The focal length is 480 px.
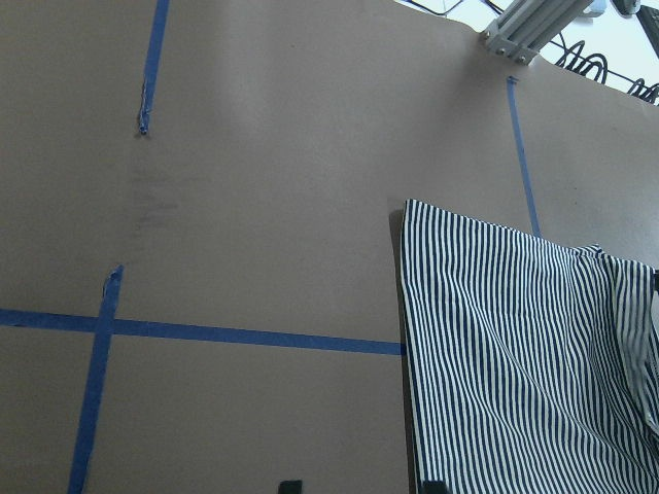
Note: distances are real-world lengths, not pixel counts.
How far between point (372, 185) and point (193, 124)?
164mm

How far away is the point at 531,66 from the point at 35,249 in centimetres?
59.5

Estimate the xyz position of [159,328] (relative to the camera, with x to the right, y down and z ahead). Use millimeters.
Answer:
(-114, 53, 320)

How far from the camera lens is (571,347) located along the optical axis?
0.460 m

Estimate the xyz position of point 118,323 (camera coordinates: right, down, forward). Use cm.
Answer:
(-13.7, 4.8, 31.1)

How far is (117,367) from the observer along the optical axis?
30.2 centimetres

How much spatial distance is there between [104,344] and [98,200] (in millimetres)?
101

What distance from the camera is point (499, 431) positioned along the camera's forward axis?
39.3 centimetres

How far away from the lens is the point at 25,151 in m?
0.326

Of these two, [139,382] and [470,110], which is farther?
[470,110]

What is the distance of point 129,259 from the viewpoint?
0.328m

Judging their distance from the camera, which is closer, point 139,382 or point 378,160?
point 139,382

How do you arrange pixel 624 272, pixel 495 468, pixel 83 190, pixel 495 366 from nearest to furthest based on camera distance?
pixel 83 190 → pixel 495 468 → pixel 495 366 → pixel 624 272

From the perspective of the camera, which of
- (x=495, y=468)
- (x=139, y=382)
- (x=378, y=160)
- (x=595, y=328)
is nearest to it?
(x=139, y=382)

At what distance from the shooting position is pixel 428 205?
447 mm

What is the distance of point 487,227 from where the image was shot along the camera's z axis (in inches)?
18.43

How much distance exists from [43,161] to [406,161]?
306mm

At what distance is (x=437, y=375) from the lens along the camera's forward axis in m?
0.390

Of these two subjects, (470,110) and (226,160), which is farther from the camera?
(470,110)

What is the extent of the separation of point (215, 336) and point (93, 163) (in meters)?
0.152

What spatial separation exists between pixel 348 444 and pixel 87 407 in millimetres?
175

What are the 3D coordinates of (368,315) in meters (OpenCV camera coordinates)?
(0.031, 0.053, 0.388)

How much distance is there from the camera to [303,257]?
0.384m
